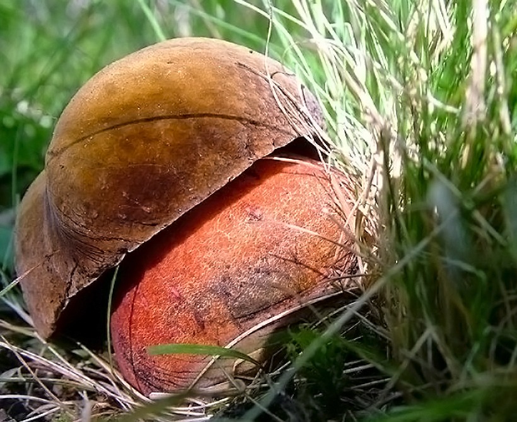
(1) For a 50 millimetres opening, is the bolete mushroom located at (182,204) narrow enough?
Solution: Nope.
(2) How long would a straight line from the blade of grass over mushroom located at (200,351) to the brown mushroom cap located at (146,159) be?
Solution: ~5.5 centimetres
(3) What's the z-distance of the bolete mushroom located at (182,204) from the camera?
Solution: 27.3 centimetres from the camera.
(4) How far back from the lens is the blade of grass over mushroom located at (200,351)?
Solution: I'd estimate 26.1 centimetres.
